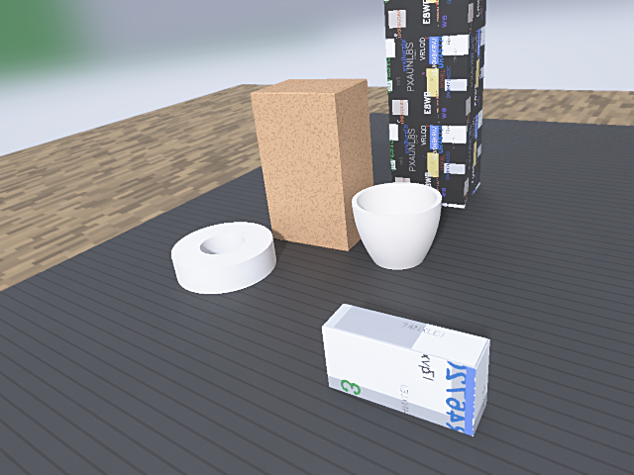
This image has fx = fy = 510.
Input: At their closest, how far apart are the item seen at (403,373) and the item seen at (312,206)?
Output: About 0.121 m
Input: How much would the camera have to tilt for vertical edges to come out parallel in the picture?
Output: About 26 degrees
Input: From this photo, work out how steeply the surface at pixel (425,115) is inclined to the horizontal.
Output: About 90 degrees
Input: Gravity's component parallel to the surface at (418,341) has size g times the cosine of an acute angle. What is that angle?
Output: About 90 degrees
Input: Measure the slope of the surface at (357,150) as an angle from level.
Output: About 90 degrees
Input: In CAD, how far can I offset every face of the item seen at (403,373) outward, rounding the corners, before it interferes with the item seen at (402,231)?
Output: About 0.085 m
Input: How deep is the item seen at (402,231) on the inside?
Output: About 0.041 m
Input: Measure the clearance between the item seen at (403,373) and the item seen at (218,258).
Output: About 0.106 m
